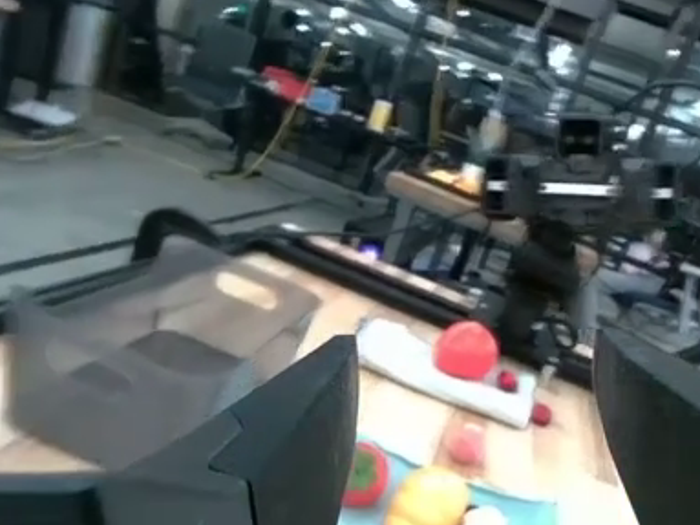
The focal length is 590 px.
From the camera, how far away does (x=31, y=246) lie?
2709 millimetres

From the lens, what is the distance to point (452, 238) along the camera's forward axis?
2.834 metres

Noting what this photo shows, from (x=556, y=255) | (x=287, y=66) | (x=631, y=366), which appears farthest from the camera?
(x=287, y=66)

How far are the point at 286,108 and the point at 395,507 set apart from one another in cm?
432.2

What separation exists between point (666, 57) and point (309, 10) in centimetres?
251.5

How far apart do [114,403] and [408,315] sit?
47.3 cm

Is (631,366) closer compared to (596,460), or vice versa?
(631,366)

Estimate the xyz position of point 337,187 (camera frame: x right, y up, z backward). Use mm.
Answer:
(-83, 566, -4509)

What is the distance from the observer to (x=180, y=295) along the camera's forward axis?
1.751 feet

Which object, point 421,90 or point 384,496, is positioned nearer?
point 384,496

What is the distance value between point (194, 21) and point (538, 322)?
4.562 meters

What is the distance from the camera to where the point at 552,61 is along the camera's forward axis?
3889 millimetres

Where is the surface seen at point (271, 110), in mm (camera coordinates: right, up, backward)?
(-576, 1142, -4532)

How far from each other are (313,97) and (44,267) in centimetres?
237.3

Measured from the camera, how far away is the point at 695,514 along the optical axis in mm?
70

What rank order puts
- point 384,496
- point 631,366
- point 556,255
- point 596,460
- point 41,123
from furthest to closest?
point 41,123
point 556,255
point 596,460
point 384,496
point 631,366

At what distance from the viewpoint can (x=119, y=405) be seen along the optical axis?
0.349 metres

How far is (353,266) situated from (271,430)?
2.527 ft

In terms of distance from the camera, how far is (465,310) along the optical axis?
0.808 metres

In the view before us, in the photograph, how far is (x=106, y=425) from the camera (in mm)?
355

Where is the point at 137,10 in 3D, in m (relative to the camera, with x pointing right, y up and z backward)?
(-1.642, 1.977, -4.804)

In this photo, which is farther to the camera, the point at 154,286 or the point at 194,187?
the point at 194,187

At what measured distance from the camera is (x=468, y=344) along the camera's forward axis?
1.941 feet
